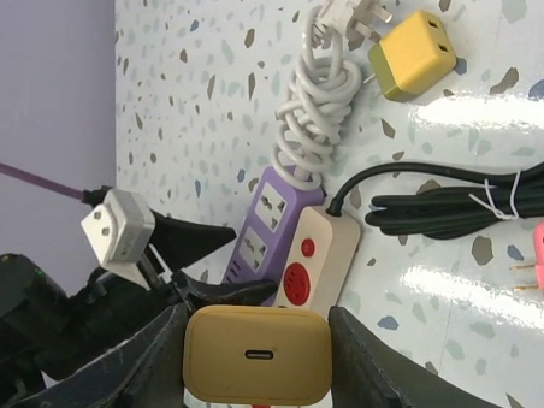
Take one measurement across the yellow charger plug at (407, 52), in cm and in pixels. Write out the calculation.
True span ≈ 4.5 cm
Edge pixels: (391, 30), (432, 85)
Span in the image = √((432 − 391)² + (85 − 30)²) = 69 px
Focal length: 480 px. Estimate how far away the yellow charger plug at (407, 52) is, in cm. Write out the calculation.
Distance = focal length × true span / span in the image = 480 × 4.5 / 69 = 31.3 cm
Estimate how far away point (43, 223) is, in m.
0.765
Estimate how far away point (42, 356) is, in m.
0.373
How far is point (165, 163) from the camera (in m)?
0.627
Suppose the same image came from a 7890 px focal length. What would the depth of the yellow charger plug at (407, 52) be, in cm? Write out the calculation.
Distance = focal length × true span / span in the image = 7890 × 4.5 / 69 = 514.6 cm
